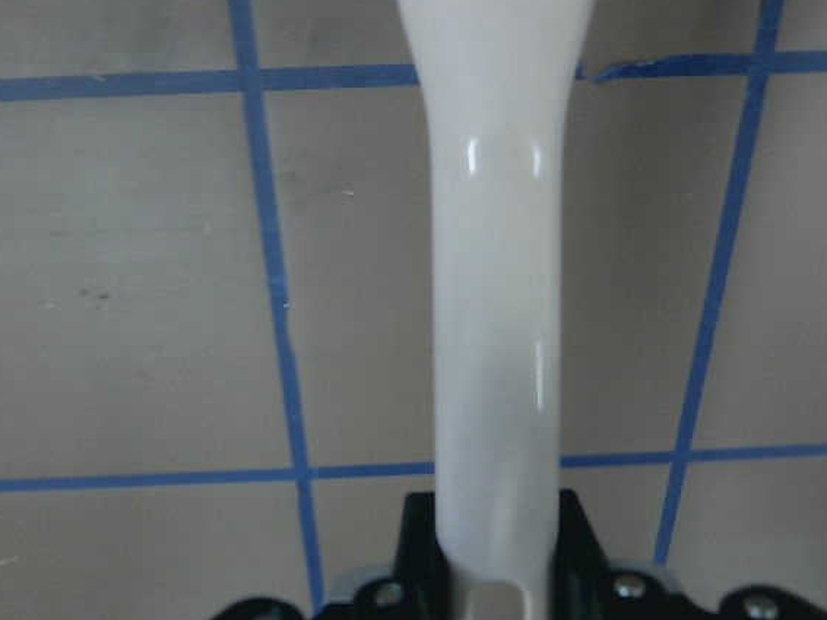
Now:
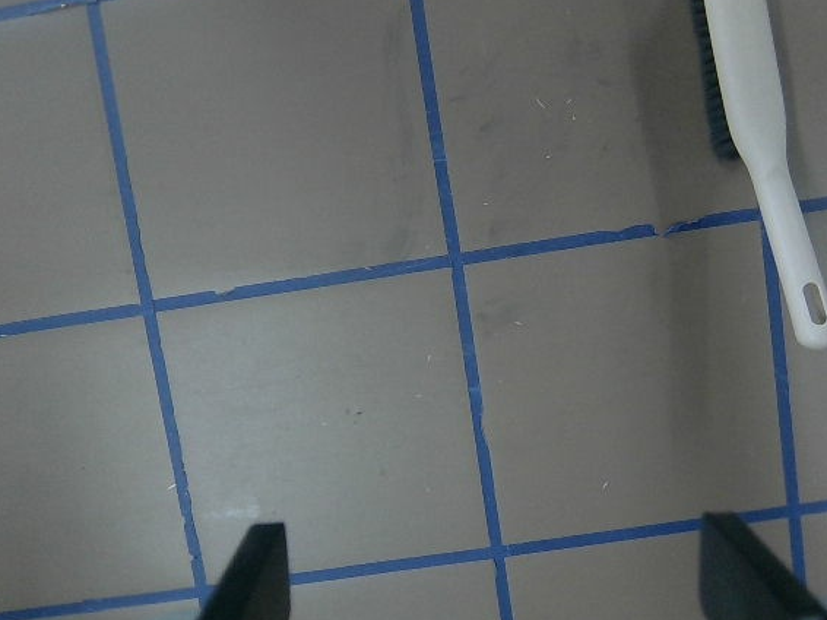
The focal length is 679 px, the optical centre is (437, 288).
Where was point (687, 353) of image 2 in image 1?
[591, 260]
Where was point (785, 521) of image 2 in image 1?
[667, 467]
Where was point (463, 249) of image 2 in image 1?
[264, 63]
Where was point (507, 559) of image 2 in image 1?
[315, 482]
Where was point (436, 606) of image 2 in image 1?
[223, 524]
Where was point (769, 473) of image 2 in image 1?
[663, 414]
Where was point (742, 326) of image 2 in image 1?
[677, 233]
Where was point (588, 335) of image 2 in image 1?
hidden
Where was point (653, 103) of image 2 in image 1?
out of view
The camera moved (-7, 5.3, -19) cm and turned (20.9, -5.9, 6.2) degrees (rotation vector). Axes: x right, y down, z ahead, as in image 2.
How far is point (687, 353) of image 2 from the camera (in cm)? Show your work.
Same point in image 1: (591, 260)
Lens distortion: small
With the camera's turn undone = (591, 260) rotated by (-20.9, 5.9, -6.2) degrees = (687, 496)
Disparity in y = 496 − 353 = 143 px
Pixels from centre = 496 − 288 = 208 px
Depth = (focal length × move down − pixels from centre × move ahead) / disparity = (679 × 5.3 − 208 × (-19)) / 143 = (3598.7 − (-3952)) / 143 = 7550.7 / 143 = 52.8 cm
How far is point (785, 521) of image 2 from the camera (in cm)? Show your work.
Same point in image 1: (667, 467)
Lens distortion: small
With the camera's turn undone = (667, 467) rotated by (-20.9, 5.9, -6.2) degrees = (839, 753)
Disparity in y = 753 − 521 = 232 px
Pixels from centre = 753 − 288 = 465 px
Depth = (focal length × move down − pixels from centre × move ahead) / disparity = (679 × 5.3 − 465 × (-19)) / 232 = (3598.7 − (-8835)) / 232 = 12433.7 / 232 = 53.6 cm
